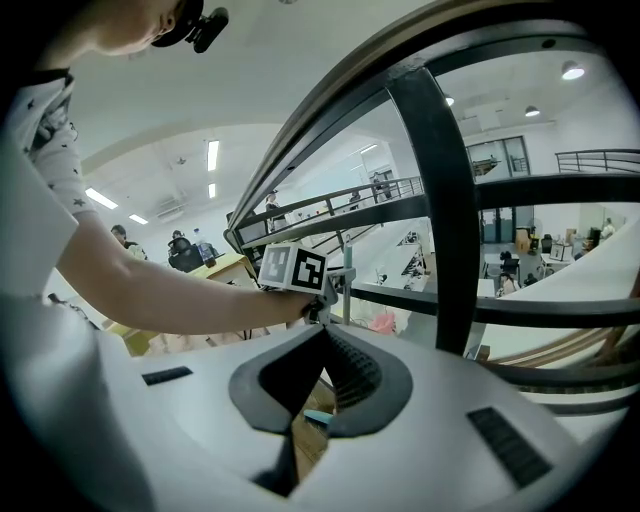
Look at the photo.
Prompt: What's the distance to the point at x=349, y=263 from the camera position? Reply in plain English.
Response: 0.337m.

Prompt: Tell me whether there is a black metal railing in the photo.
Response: Yes, a black metal railing is in view.

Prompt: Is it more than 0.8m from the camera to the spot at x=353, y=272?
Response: No.

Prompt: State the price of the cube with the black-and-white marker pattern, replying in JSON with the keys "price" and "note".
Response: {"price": null, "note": "The price of the cube can't be told from the photo."}

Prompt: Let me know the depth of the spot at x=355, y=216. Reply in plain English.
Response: The camera is 0.268m from the spot at x=355, y=216.

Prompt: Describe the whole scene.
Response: A wide, fisheye view shows a bright indoor space with white walls, ceiling lights and dark railings. A person on the left reaches an arm out towards a device with a black-and-white marker cube, and the dark jaws of a gripper are in the foreground. Desks, chairs and a few other people can be seen in the background.

